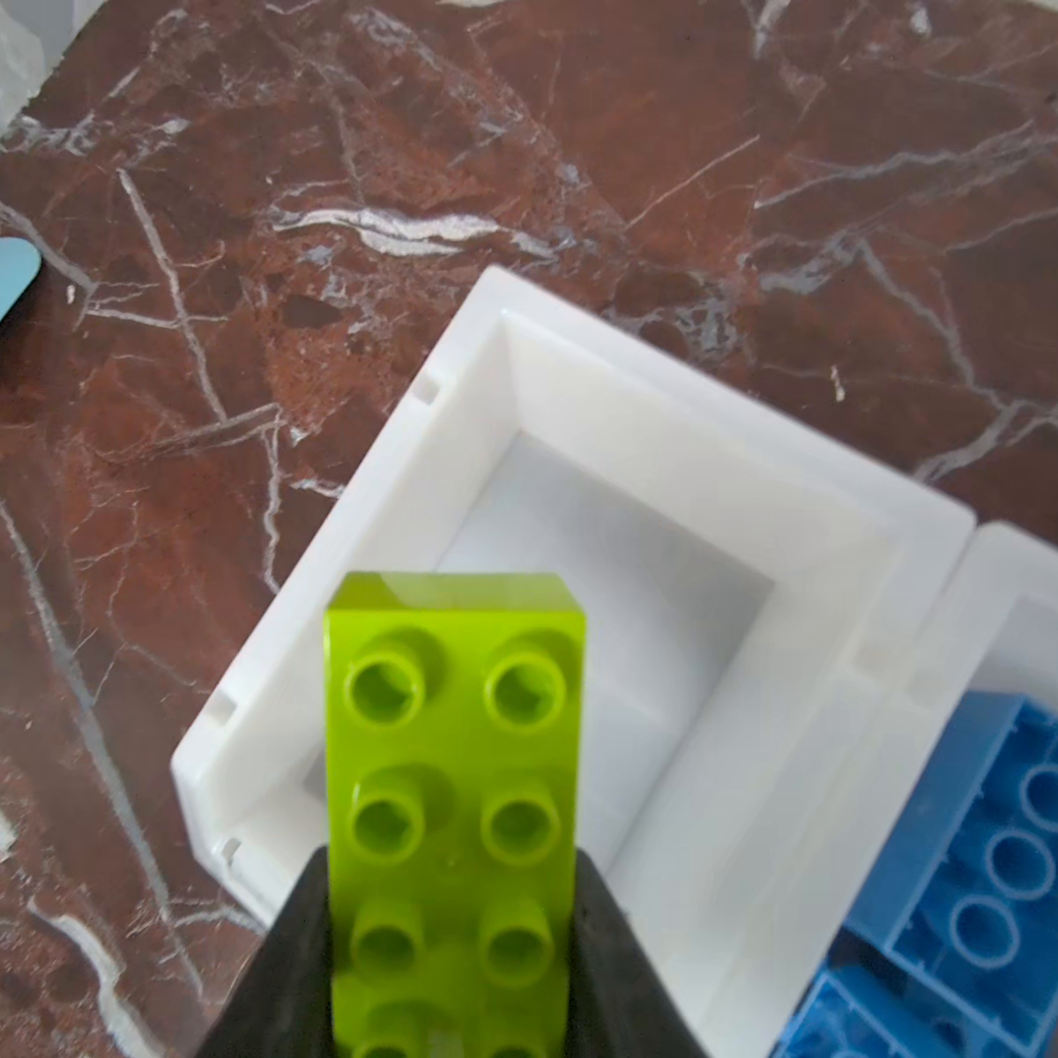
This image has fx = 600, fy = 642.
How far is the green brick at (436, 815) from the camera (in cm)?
7.3
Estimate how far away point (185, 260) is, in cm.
27.1
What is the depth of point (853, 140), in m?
0.222
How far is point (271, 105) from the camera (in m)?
0.278
